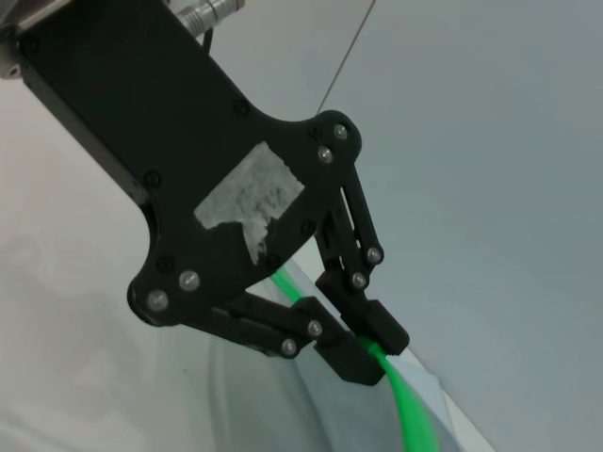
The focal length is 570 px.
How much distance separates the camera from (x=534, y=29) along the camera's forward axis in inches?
16.39

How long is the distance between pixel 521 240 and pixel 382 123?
172 mm

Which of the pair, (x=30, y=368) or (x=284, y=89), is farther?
(x=284, y=89)

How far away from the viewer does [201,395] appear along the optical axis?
0.33 metres

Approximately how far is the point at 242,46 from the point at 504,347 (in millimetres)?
457

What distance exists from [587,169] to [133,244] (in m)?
0.32

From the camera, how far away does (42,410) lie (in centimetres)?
27.8

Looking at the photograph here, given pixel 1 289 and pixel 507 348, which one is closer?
pixel 1 289

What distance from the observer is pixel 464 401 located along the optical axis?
45.6cm

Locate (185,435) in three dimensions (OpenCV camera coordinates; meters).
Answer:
(-0.065, 0.110, 0.304)

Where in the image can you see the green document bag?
(253, 395)

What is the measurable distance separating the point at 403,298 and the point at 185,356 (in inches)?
8.71

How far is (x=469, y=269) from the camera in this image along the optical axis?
1.492 ft

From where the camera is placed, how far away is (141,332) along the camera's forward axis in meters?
0.35

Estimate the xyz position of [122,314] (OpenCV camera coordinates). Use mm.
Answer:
(-115, 54, 356)

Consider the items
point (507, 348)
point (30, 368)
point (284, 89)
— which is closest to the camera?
point (30, 368)

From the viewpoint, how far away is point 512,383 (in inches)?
16.76

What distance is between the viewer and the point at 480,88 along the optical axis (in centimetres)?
44.9
